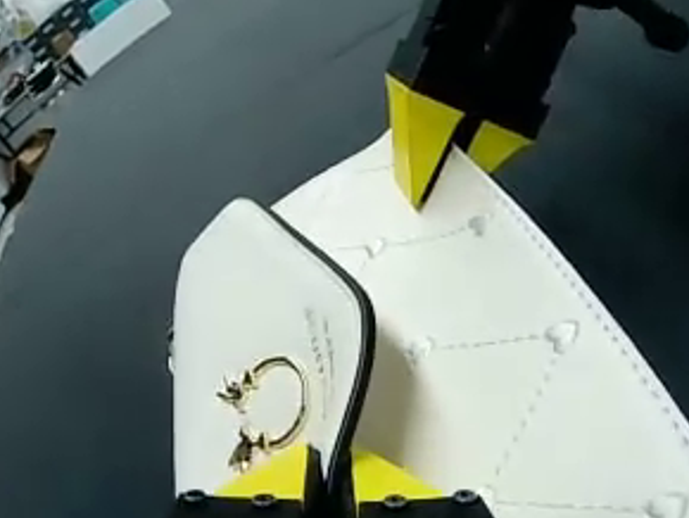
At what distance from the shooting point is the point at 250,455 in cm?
12.6

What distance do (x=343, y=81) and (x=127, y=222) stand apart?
0.213 m

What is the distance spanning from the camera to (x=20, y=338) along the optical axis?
1.203 ft

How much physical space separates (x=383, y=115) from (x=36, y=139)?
5.274 metres

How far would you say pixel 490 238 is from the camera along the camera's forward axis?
0.135 m

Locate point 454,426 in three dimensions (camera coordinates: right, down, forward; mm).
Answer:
(27, 40, 113)

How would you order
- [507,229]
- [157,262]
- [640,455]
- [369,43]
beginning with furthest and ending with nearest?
[369,43] → [157,262] → [507,229] → [640,455]

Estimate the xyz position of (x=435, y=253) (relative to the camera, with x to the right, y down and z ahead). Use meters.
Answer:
(0.027, -0.002, 0.145)

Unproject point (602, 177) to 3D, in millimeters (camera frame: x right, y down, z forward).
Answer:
(113, -36, 198)

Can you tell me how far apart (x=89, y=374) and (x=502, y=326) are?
0.858 ft

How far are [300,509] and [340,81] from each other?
1.132 feet

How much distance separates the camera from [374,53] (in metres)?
0.384

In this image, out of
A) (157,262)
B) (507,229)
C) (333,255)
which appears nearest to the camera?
(507,229)

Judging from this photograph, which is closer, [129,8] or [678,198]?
[678,198]

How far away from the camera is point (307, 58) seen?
1.463ft

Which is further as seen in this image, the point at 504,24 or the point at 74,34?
the point at 74,34

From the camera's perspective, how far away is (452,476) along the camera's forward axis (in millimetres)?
108

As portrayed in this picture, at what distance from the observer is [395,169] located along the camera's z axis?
168 millimetres

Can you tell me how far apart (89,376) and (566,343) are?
27.7 centimetres

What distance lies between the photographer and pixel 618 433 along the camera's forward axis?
0.087 meters

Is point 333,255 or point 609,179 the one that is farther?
point 609,179

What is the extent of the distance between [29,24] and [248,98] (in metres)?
5.167

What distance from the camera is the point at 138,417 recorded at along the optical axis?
9.20 inches
